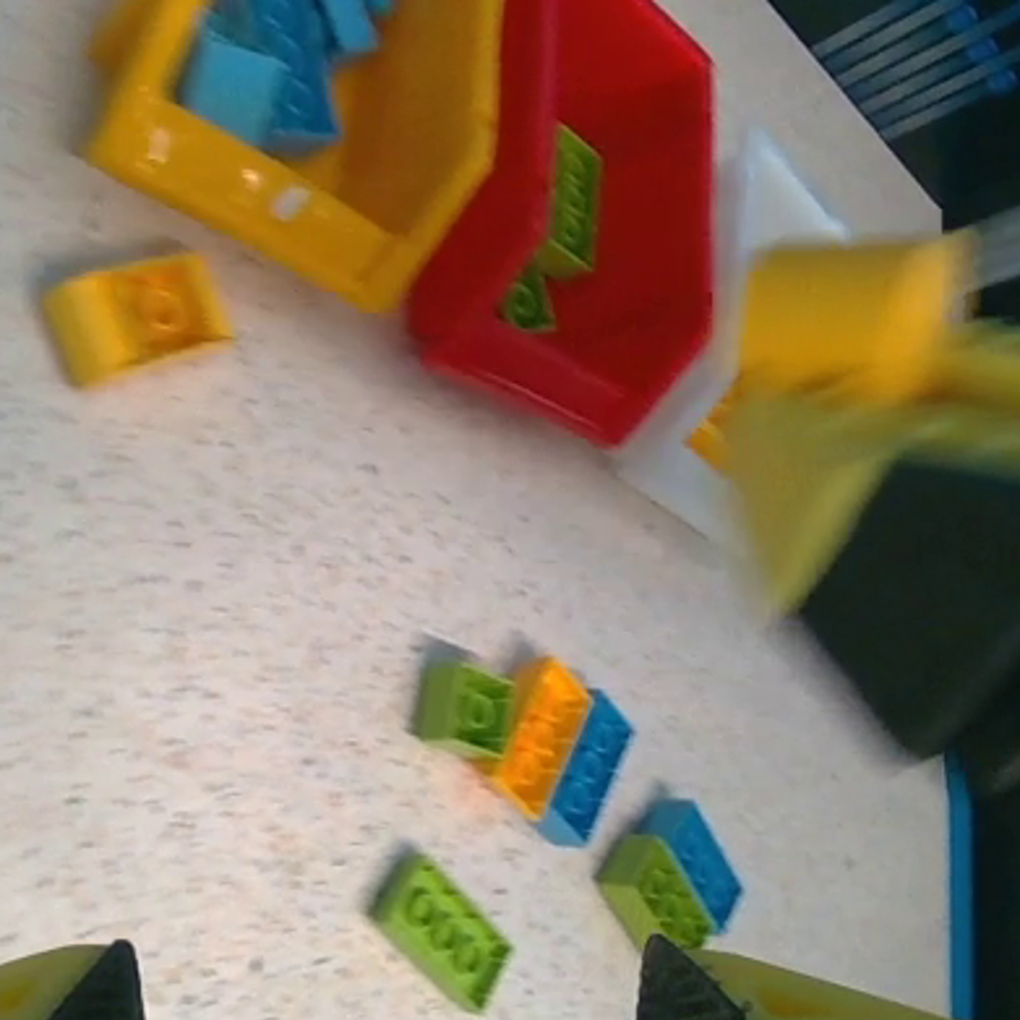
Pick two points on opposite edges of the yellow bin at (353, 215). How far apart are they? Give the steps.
Physical span ~ 13.7 cm
Opposite edges: (87, 155), (491, 155)
Span in the image = 491 - 87 = 404 px
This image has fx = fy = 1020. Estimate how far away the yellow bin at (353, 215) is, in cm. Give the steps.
Depth = focal length * physical span / span in the image = 1020 * 13.7 / 404 = 34.6 cm
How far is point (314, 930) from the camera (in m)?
0.366
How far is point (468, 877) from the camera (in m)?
0.419
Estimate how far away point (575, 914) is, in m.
0.460
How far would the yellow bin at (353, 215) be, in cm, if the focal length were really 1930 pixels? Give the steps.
Depth = focal length * physical span / span in the image = 1930 * 13.7 / 404 = 65.4 cm
